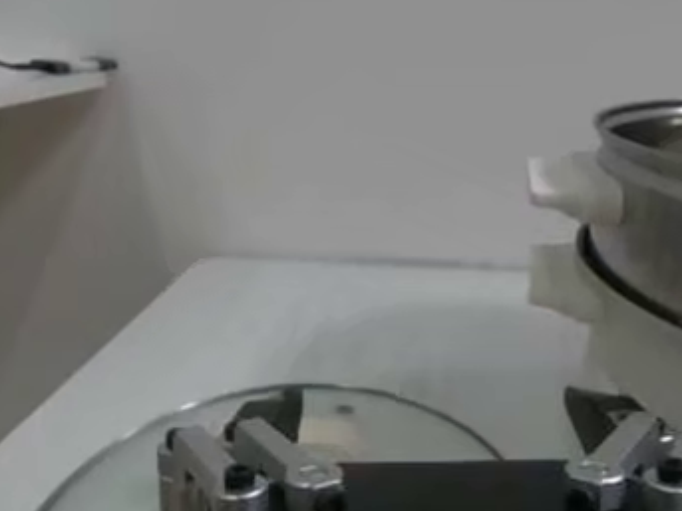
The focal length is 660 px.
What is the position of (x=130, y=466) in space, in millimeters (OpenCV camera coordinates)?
(-134, 135, 434)

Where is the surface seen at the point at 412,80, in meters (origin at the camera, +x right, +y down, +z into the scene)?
(0.076, -0.182, 0.674)

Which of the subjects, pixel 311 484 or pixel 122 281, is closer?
pixel 311 484

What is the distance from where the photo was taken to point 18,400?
3.024 ft

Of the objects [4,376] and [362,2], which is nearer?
[362,2]

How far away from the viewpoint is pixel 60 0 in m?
0.717

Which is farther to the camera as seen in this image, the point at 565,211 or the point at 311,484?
the point at 565,211

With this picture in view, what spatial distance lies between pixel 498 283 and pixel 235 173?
31.6 centimetres

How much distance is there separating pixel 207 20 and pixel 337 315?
338mm

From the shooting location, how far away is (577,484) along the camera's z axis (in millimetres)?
154

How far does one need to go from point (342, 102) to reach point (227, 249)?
223 millimetres

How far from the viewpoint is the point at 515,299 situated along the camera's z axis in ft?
2.122

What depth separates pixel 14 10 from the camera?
732 mm

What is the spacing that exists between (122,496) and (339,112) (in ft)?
1.434

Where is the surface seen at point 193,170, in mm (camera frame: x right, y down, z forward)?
(-164, -97, 756)

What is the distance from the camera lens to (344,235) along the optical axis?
750 mm

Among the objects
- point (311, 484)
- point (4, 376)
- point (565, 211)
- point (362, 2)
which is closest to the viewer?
point (311, 484)

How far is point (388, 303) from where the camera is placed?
0.648 m

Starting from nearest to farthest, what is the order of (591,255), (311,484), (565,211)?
(311,484), (565,211), (591,255)

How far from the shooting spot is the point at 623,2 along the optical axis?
60.5 centimetres

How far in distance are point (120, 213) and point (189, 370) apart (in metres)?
0.315

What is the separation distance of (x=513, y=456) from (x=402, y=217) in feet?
1.156

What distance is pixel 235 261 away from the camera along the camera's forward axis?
2.510 feet
